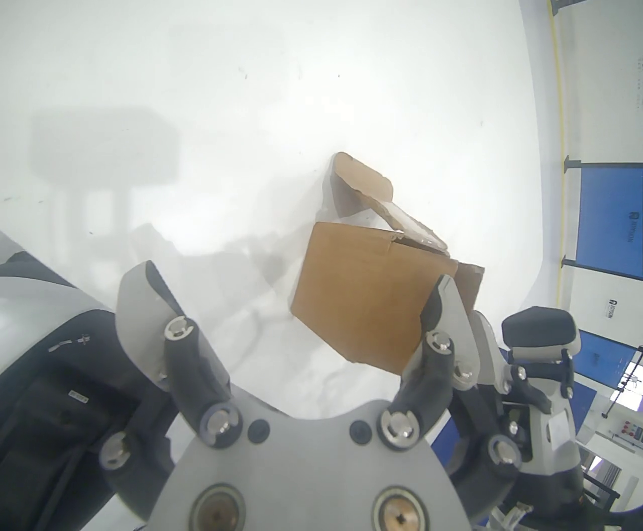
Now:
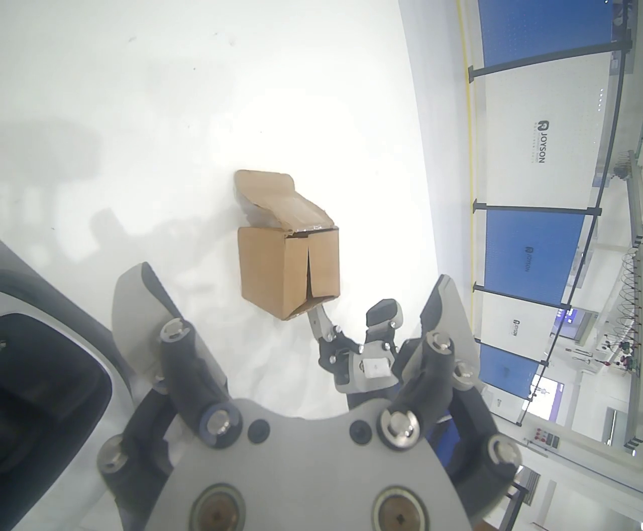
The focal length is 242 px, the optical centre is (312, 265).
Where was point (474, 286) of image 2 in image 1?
[563, 261]
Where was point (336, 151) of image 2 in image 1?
[433, 96]
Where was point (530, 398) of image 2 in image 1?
[621, 388]
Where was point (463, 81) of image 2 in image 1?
[547, 15]
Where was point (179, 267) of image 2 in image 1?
[246, 269]
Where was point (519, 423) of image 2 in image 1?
[605, 415]
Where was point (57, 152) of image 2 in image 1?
[80, 129]
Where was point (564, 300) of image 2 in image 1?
out of view
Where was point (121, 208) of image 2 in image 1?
[171, 199]
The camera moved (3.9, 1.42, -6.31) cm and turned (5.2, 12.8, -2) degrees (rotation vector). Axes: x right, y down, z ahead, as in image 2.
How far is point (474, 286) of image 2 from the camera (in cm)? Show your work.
In image 1: (563, 261)
Lens distortion: too large to triangulate
Depth ≈ 357.8 cm
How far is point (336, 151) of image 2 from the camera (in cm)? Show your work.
In image 1: (433, 96)
Lens distortion: too large to triangulate
Depth ≈ 34.2 cm
